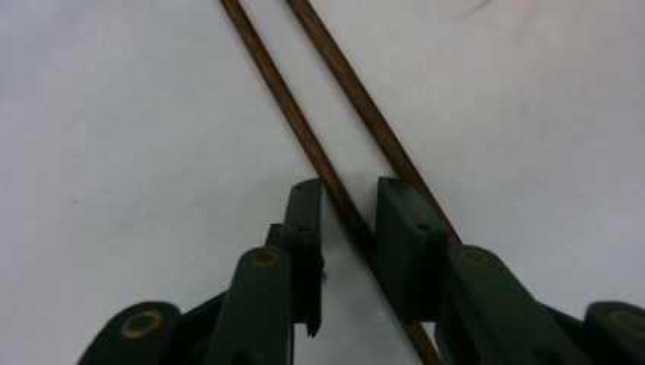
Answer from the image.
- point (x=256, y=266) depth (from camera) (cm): 6.5
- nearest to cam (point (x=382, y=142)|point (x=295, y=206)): point (x=295, y=206)
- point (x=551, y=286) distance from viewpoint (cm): 11.3
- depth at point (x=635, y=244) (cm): 11.1
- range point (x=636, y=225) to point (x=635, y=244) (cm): 0.6
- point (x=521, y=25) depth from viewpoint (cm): 10.3
